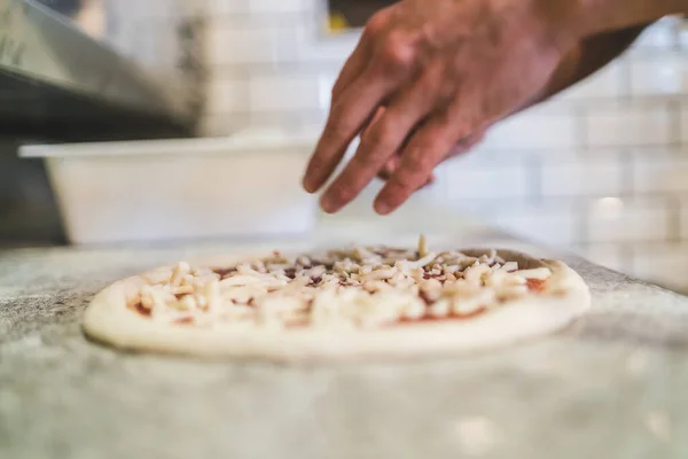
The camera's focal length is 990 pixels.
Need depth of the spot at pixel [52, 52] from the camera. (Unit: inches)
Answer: 30.1 inches
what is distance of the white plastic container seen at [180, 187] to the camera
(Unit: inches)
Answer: 37.2 inches
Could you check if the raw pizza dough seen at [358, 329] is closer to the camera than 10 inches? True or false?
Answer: false
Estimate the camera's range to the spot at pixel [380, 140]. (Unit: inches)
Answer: 28.3 inches
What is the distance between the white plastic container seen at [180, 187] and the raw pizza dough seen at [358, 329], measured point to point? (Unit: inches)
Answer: 17.2 inches
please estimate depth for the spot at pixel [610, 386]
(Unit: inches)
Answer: 19.9 inches
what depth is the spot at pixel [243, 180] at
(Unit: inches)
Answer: 37.4 inches
